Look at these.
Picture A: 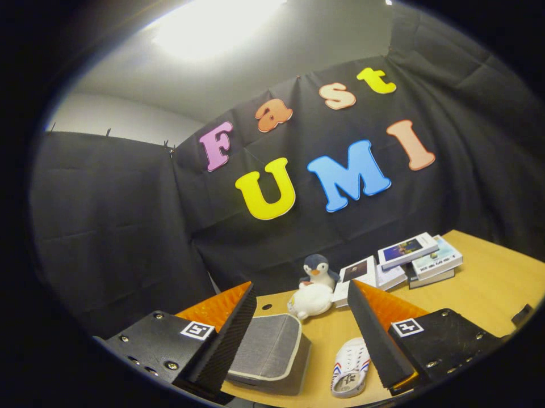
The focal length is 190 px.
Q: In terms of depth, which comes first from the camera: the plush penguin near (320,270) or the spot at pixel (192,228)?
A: plush penguin near (320,270)
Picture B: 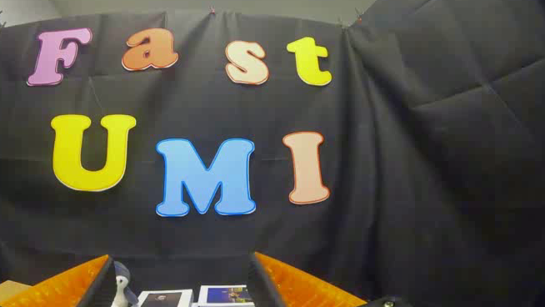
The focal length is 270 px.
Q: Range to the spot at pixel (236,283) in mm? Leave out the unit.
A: 937
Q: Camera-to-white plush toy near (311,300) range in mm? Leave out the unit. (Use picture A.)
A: 567
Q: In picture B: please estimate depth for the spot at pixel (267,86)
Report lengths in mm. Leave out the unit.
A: 1140
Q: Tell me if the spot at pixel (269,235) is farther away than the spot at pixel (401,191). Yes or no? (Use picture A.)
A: Yes.
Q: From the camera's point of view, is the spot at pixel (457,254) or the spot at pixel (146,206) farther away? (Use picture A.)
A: spot at pixel (146,206)
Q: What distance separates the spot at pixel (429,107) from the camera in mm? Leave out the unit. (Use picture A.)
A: 605
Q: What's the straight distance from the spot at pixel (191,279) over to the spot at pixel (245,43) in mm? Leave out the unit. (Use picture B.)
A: 1167
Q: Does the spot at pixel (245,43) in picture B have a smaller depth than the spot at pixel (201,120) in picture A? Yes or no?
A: Yes.
